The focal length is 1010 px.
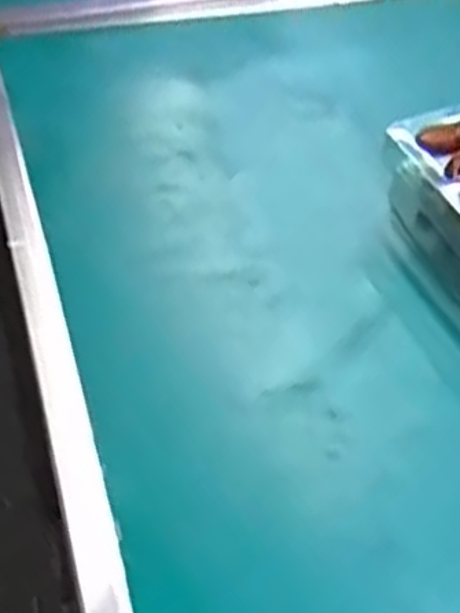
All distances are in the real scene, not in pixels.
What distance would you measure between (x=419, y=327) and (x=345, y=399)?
2.52 inches

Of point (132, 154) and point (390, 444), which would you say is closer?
point (390, 444)

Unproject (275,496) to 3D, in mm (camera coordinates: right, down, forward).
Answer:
(20, 81, 425)

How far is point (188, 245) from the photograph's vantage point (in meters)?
0.563

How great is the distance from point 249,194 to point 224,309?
4.65 inches

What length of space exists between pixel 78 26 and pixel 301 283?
1.153ft

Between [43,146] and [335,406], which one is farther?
[43,146]

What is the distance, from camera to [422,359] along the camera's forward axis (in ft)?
1.650

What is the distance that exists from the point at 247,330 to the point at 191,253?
0.219 ft

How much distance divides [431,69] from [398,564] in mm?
470

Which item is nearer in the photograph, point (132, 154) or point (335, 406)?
point (335, 406)

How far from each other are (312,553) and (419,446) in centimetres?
8.8

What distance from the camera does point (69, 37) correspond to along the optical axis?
78.6 cm

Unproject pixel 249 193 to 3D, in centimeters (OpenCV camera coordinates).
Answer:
(1.1, -6.7, 62.2)

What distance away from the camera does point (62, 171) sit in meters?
0.615

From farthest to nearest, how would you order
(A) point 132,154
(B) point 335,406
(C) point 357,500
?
(A) point 132,154, (B) point 335,406, (C) point 357,500

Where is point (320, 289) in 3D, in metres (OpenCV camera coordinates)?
(0.048, -0.008, 0.544)

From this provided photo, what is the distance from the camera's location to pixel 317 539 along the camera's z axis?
16.08 inches

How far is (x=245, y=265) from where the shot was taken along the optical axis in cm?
55.8

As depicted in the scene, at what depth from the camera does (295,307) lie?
0.534 metres

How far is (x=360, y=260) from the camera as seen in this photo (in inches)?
22.23

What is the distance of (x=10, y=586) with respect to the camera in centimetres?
120.1

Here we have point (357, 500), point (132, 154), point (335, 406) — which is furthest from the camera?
point (132, 154)
